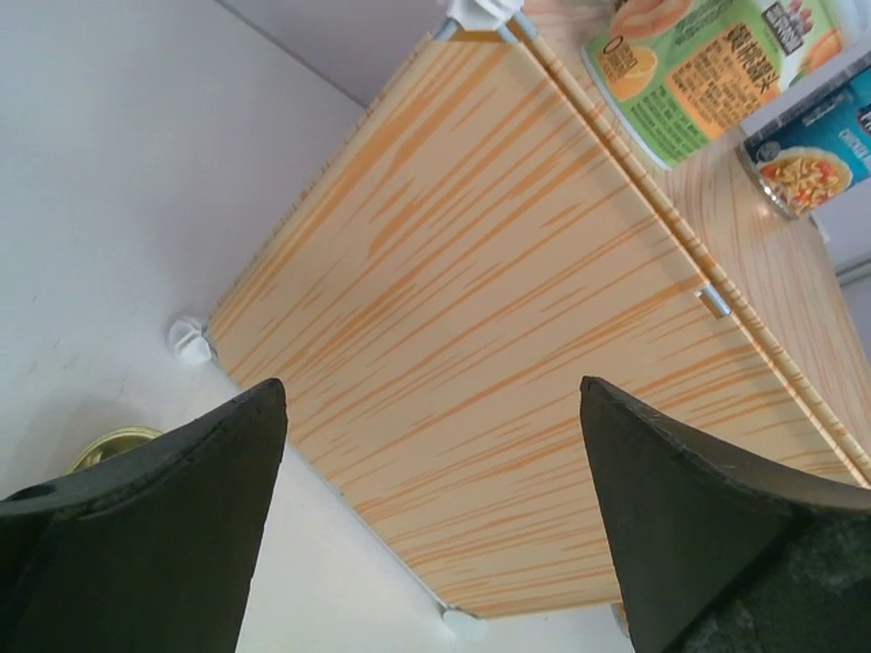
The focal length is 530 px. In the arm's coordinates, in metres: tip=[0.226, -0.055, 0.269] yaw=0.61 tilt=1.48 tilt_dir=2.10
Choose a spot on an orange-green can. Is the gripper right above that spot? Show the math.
Orange-green can: pixel (682, 68)
Spot straight below the gripper: (159, 542)
Error right in the picture ≈ 0.071 m
Error up in the picture ≈ 0.138 m
Picture right, in the arm's axes = (cos(yaw), sin(yaw)) = (cos(0.61), sin(0.61)) = (0.820, 0.573)
Picture up, in the arm's axes = (-sin(yaw), cos(yaw)) = (-0.573, 0.820)
Move = error right * picture right + error up * picture up = 0.071 * (0.820, 0.573) + 0.138 * (-0.573, 0.820) = (-0.021, 0.154) m
Goal = tip + move = (0.226, -0.055) + (-0.021, 0.154) = (0.205, 0.099) m
Distance to move = sqrt((-0.021)^2 + 0.154^2) = 0.155 m
Lined up (within 0.02 m)? 0.155 >= 0.02, so no
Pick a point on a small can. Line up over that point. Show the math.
Small can: pixel (809, 155)
Spot straight below the gripper: (159, 542)
Error right in the picture ≈ 0.318 m
Error up in the picture ≈ 0.271 m
Picture right, in the arm's axes = (cos(yaw), sin(yaw)) = (cos(0.61), sin(0.61)) = (0.820, 0.573)
Picture up, in the arm's axes = (-sin(yaw), cos(yaw)) = (-0.573, 0.820)
Move = error right * picture right + error up * picture up = 0.318 * (0.820, 0.573) + 0.271 * (-0.573, 0.820) = (0.105, 0.404) m
Goal = tip + move = (0.226, -0.055) + (0.105, 0.404) = (0.331, 0.349) m
Distance to move = sqrt(0.105^2 + 0.404^2) = 0.417 m
Lined up to begin with (within 0.02 m)? 0.417 >= 0.02, so no
